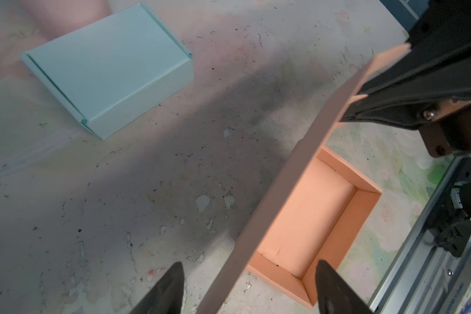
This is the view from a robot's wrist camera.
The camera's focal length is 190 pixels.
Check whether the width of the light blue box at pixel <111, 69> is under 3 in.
Nope

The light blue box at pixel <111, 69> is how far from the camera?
9 in

